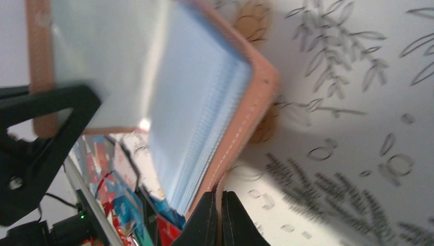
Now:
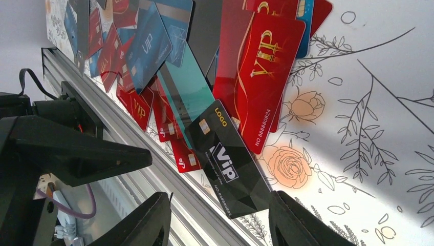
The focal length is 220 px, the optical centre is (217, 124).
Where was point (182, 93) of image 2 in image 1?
out of view
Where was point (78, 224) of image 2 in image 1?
out of view
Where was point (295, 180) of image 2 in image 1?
out of view
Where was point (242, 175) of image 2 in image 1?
out of view
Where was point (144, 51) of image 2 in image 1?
[122, 211]
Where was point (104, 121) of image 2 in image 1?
[108, 239]
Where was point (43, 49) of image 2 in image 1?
hidden
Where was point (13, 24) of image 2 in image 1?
hidden
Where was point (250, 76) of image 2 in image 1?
out of view
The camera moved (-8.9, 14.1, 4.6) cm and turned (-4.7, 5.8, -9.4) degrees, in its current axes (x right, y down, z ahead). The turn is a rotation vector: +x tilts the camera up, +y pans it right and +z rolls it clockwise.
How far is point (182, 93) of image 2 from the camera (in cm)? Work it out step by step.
In image 1: out of view, so can't triangulate
Depth ≈ 19.5 cm
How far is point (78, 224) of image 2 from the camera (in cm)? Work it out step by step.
In image 1: out of view, so can't triangulate
Depth ≈ 54.4 cm
